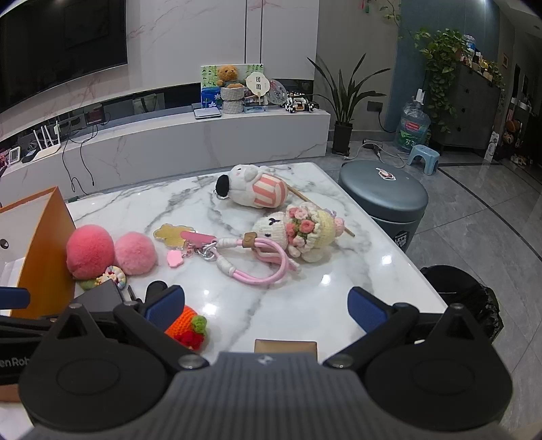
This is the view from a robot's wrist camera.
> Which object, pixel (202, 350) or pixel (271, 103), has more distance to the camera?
pixel (271, 103)
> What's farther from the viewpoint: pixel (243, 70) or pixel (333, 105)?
pixel (333, 105)
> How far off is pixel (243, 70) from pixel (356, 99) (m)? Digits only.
0.73
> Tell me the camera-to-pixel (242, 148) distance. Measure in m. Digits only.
1.42
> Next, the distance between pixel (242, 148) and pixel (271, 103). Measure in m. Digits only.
0.36
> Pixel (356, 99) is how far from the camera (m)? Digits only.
1.40
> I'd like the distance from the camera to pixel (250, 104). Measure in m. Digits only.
1.38
